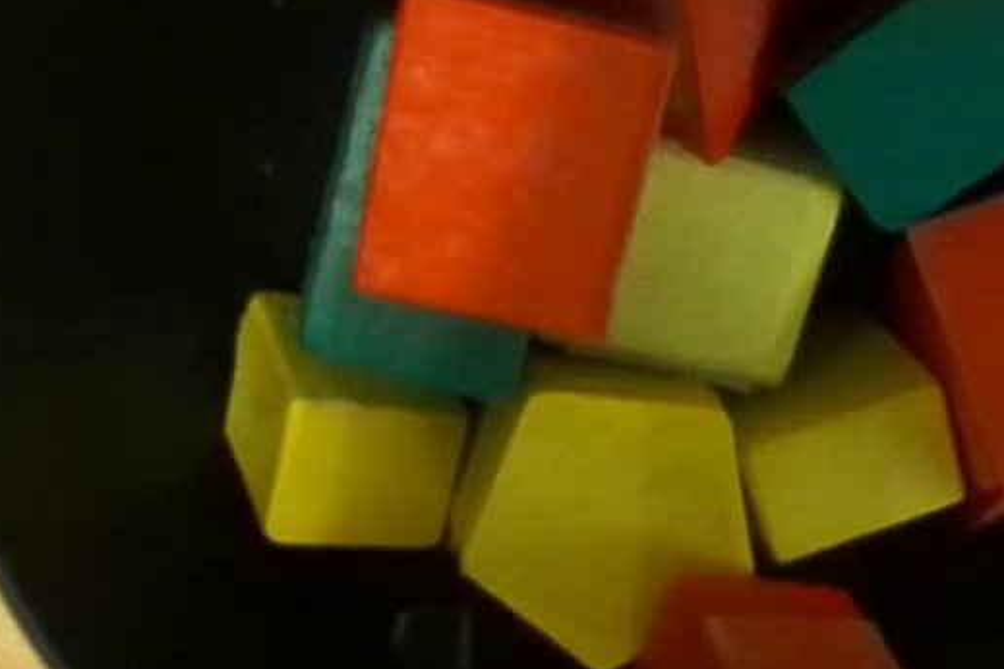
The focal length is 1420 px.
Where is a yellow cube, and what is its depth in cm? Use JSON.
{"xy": [343, 441], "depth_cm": 17.9}
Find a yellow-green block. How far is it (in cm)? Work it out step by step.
Position in the image: (842, 436)
Endpoints: (741, 465), (943, 397)
Apparent size = sqrt((943 - 741)**2 + (465 - 397)**2) = 213 px
Real size ~ 2.8 cm
Distance = focal length * real size / apparent size = 1420 * 2.8 / 213 = 18.7 cm
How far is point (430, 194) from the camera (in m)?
0.151
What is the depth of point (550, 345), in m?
0.184
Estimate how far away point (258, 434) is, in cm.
18.5
